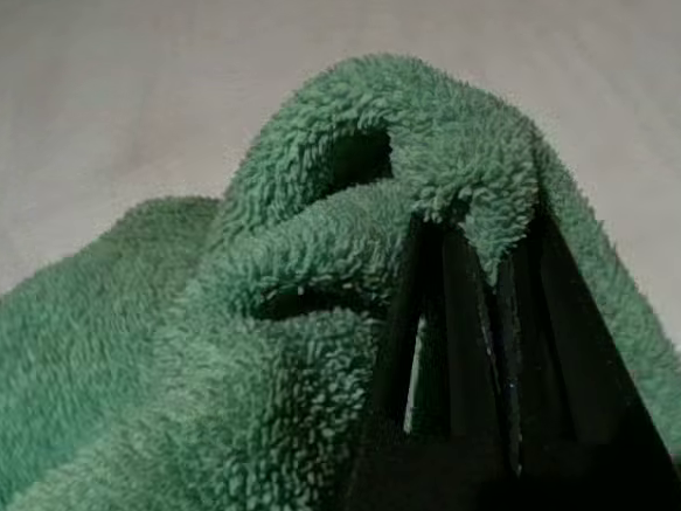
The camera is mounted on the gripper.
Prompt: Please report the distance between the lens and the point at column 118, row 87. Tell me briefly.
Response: Around 24.1 centimeters.

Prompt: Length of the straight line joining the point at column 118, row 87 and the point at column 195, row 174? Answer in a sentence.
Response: I get 4.9 centimeters.

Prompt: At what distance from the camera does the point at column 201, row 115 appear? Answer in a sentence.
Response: I'd say 22.5 centimeters.

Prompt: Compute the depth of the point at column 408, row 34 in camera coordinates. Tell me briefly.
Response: Depth: 21.2 centimeters.

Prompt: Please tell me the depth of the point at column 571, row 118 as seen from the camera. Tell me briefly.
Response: Looks like 18.3 centimeters.

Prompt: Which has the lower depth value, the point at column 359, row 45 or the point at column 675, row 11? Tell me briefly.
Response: the point at column 675, row 11

